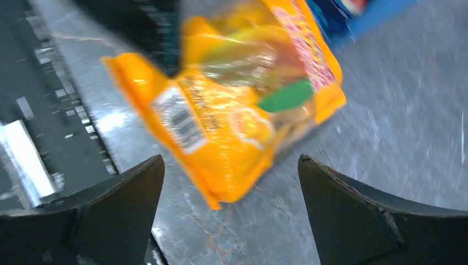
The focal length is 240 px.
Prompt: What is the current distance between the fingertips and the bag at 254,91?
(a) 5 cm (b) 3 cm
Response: (a)

